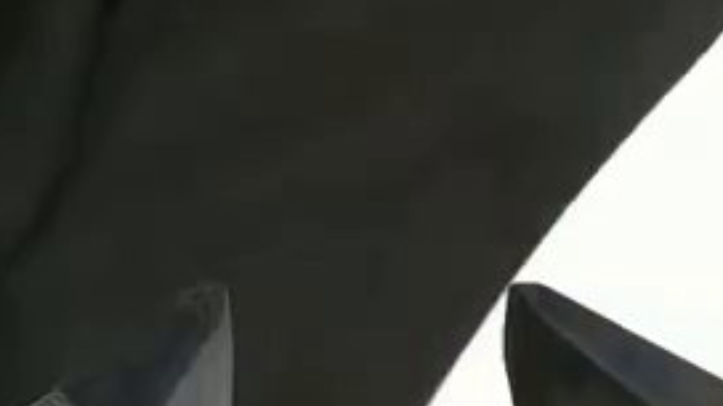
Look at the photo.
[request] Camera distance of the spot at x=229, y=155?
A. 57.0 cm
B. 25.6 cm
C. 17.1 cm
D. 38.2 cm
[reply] B.
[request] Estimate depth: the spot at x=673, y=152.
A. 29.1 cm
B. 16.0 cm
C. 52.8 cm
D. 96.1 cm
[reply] A.
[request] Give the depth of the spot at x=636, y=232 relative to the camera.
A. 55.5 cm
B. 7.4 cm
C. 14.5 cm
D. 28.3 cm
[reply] D.
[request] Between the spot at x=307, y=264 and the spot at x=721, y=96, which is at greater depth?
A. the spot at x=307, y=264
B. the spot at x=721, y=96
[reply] B.
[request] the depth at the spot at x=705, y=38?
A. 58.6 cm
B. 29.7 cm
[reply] B.
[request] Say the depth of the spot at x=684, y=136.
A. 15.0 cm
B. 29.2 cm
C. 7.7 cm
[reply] B.
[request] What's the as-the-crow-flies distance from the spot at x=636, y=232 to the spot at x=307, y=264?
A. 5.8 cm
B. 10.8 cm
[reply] B.
